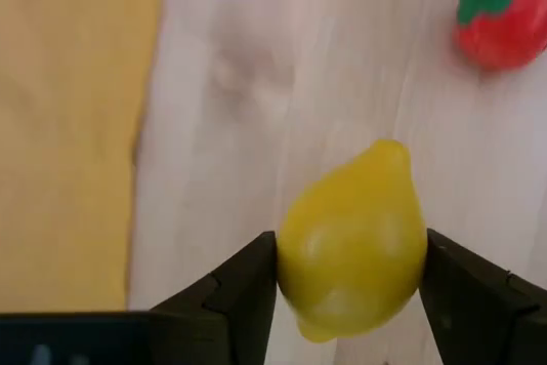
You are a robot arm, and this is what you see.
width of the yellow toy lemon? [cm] approximately 4.1 cm
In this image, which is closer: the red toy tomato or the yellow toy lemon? the yellow toy lemon
